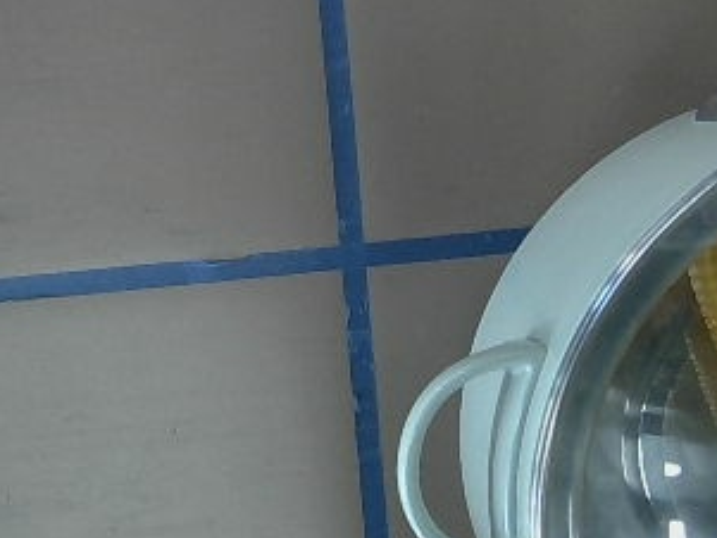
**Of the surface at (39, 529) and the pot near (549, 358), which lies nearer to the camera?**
The pot near (549, 358) is nearer the lens.

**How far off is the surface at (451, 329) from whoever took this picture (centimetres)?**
Roughly 44.7 cm.

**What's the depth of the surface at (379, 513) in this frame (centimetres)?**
I'd estimate 45.2 cm.

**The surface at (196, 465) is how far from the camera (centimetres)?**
44.6 cm, roughly.

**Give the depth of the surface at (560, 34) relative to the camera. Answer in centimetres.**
Its depth is about 44.0 cm.

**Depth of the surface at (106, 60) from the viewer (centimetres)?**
The surface at (106, 60) sits about 43.0 cm away.

